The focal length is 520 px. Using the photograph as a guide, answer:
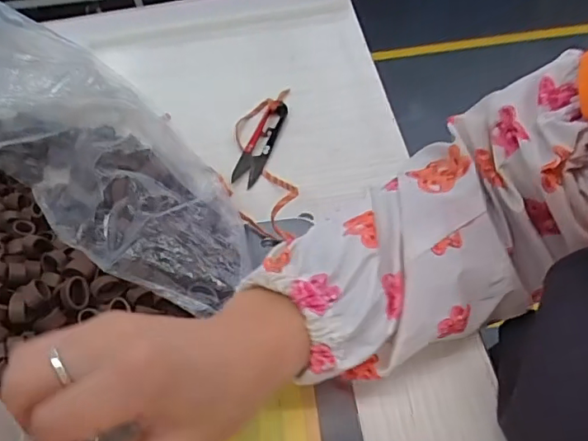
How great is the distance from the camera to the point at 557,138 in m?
0.259

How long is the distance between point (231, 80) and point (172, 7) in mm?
139

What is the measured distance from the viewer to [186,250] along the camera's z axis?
0.318 metres

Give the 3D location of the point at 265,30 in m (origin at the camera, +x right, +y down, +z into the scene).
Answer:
(-0.034, -0.204, 0.591)

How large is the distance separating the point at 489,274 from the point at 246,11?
46.6 centimetres

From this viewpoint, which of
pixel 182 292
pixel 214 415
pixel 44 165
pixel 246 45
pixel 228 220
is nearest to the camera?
pixel 214 415

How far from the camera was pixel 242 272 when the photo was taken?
1.062 ft

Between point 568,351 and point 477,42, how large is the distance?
250.8 cm

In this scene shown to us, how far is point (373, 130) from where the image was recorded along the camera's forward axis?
1.521ft

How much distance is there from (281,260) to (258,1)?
440mm

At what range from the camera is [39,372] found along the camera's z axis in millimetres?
186

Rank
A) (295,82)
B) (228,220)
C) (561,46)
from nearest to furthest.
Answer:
(228,220) < (295,82) < (561,46)

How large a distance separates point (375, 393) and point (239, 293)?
0.097 metres

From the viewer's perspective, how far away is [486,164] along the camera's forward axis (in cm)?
29.1

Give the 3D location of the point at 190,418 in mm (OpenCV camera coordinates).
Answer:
(-42, 79, 196)

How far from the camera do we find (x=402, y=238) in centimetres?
26.9

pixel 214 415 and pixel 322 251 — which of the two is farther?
pixel 322 251

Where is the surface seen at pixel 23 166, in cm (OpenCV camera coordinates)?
(-23.2, -4.6, 43.1)

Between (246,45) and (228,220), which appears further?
(246,45)

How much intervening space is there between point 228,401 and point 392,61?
7.749 ft

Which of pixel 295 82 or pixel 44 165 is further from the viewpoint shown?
pixel 295 82

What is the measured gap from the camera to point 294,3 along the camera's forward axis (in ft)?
2.061

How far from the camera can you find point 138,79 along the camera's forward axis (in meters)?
0.533
